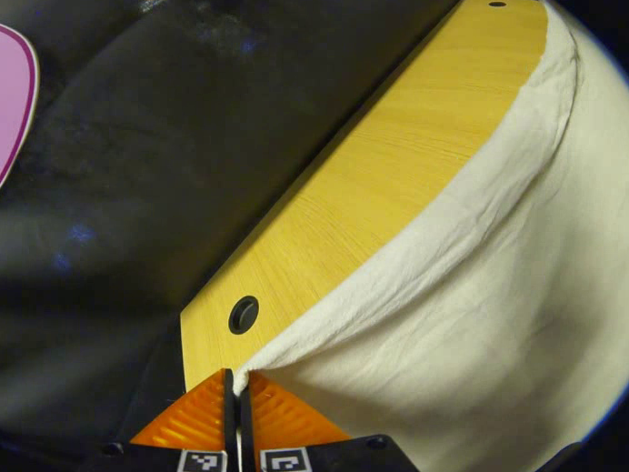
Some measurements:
Operator: Pick the nearer of the yellow wooden table at column 385, row 175 and the spot at pixel column 127, row 112. Reply in plain English.
Robot: I'd say the spot at pixel column 127, row 112.
Operator: For this image, determine the depth of the spot at pixel column 164, row 304. Reply in plain English.
Robot: The spot at pixel column 164, row 304 sits about 37.8 cm away.
Operator: Checking: how far is the spot at pixel column 345, row 356 from the spot at pixel column 79, row 262? Reply in plain English.
Robot: Around 33.5 cm, point to point.
Operator: Which has the larger depth value, the spot at pixel column 79, row 262 or the spot at pixel column 345, row 356? Reply in plain English.
Robot: The spot at pixel column 79, row 262 lies farther out.
Operator: Q: distance between the spot at pixel column 127, row 112 and the yellow wooden table at column 385, row 175? Reply in plain English.
Robot: Best guess: 28.4 cm.
Operator: What's the depth of the spot at pixel column 174, row 219 in this frame? Reply in plain English.
Robot: Looks like 32.4 cm.
